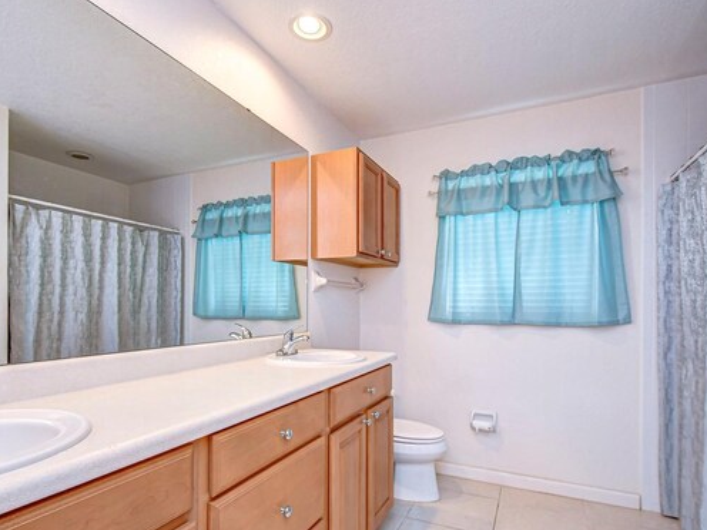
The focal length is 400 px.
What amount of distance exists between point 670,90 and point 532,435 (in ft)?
6.87

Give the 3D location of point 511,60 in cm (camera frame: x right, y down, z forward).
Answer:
(79, -103, 210)

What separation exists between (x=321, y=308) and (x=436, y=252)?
87 cm

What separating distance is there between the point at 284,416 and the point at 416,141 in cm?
224

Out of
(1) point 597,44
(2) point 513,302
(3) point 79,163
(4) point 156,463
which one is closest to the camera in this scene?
(4) point 156,463

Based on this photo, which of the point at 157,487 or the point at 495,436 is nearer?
the point at 157,487

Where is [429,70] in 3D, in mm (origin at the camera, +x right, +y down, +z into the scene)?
(400, -1027, 2174)

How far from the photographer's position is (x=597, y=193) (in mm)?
2315

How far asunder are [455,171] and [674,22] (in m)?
1.23

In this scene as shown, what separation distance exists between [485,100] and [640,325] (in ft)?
5.13

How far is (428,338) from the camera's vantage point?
2.74 m

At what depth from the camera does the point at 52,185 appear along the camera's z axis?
3.68ft

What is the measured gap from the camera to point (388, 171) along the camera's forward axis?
9.71 ft

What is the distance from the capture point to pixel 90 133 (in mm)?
1253

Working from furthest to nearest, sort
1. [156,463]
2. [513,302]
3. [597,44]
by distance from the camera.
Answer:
[513,302] → [597,44] → [156,463]

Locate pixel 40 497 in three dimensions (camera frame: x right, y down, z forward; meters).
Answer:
(-0.46, 0.34, 0.57)

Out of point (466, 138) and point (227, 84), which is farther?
point (466, 138)

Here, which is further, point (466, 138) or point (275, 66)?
point (466, 138)

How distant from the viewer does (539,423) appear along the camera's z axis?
96.2 inches

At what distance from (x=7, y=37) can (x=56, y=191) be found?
401 millimetres

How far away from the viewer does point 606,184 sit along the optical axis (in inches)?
90.9

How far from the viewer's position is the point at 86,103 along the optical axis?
1.24 m

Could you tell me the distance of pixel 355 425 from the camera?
161cm
